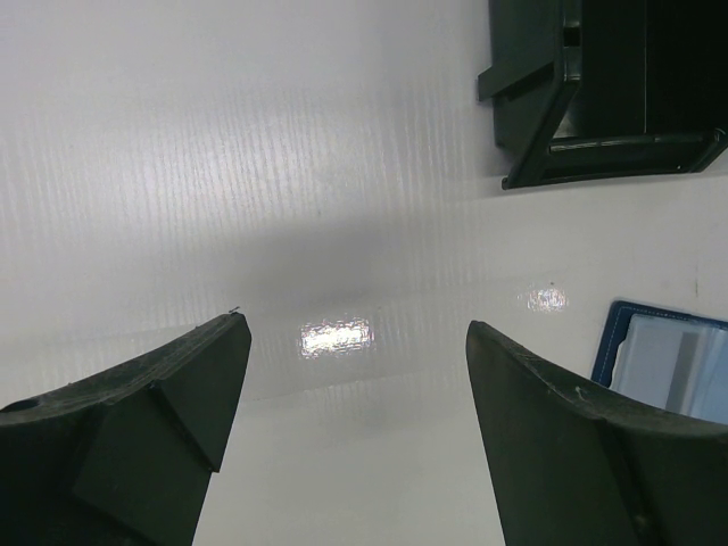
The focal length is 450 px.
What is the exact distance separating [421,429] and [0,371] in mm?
227

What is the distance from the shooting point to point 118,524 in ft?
0.25

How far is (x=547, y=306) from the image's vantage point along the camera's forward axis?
27.3cm

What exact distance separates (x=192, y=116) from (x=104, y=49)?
0.05m

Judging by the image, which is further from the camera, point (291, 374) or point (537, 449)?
point (291, 374)

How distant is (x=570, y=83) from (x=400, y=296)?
0.13 meters

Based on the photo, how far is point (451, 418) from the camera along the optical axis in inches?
10.68

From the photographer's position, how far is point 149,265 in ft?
0.75

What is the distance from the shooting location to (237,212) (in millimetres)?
233

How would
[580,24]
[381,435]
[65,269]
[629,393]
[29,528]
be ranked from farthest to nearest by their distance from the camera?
[629,393], [381,435], [65,269], [580,24], [29,528]

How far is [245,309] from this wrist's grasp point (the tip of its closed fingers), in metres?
0.11

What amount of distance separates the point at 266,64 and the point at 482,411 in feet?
0.64

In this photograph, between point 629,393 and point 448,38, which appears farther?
point 629,393

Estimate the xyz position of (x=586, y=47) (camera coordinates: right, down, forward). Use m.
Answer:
(0.122, -0.129, 0.248)

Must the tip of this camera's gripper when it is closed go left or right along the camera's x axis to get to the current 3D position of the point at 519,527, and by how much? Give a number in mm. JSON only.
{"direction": "right", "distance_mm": 37}

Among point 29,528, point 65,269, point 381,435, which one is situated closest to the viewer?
point 29,528

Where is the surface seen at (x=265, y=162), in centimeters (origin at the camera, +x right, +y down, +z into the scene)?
(-5.4, -6.0, 23.2)

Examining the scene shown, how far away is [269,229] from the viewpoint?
0.24 metres

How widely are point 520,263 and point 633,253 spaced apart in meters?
0.08

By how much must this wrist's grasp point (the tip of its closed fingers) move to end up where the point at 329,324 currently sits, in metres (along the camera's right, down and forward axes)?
(-0.018, 0.010, 0.100)

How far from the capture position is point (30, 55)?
0.21 metres

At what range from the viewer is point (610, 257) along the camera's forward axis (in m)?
0.28

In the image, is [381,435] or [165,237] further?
[381,435]

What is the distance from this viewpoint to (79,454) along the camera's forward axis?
0.213ft

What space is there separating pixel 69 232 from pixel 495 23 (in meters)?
0.25

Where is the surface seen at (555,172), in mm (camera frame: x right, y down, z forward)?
(93, -52, 221)

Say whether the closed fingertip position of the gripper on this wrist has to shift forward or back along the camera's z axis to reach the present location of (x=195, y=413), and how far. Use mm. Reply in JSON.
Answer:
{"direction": "back", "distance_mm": 44}
